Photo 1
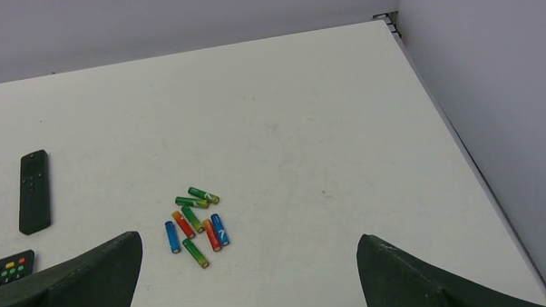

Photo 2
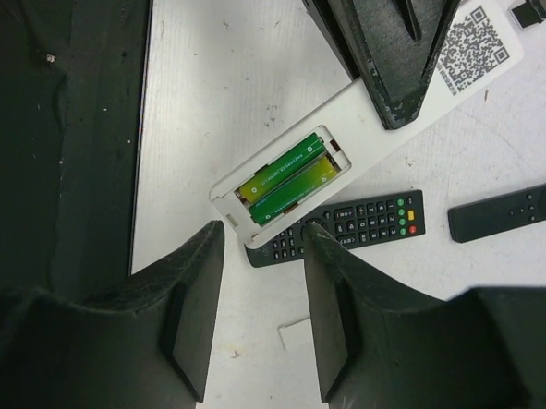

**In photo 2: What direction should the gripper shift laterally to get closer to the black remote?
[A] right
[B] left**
A

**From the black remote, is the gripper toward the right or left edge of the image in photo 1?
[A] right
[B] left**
A

